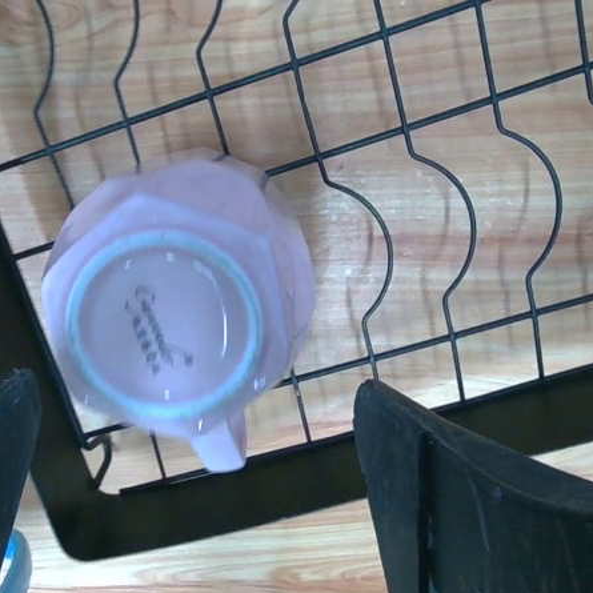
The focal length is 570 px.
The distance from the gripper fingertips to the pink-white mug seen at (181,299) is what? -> 2.6 centimetres.
